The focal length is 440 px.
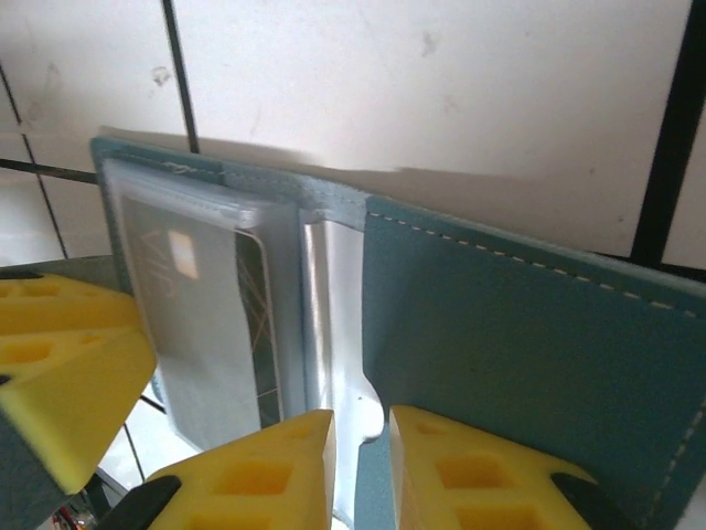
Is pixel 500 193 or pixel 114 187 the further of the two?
pixel 114 187

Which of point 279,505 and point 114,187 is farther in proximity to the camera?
point 114,187

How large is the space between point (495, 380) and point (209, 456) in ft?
0.161

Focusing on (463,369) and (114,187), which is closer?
(463,369)

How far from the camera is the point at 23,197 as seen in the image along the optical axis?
185mm

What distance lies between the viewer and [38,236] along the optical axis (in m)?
0.192

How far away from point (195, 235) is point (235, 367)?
3.4 centimetres

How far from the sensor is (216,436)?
129mm

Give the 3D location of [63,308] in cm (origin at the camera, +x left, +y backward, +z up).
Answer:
(8.7, -13.0, -1.2)

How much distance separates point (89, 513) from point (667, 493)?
0.370 m

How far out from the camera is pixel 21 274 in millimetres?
143

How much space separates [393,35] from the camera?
72 millimetres

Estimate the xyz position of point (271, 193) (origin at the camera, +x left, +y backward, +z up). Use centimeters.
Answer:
(1.8, -9.6, 1.7)

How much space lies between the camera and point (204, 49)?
9.6 cm

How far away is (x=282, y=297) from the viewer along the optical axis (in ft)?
0.309

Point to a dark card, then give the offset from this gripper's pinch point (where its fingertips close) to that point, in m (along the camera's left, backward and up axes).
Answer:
(256, 320), offset (0.023, -0.003, 0.023)

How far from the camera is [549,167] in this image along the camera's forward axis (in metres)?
0.066

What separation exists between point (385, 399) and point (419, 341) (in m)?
0.019
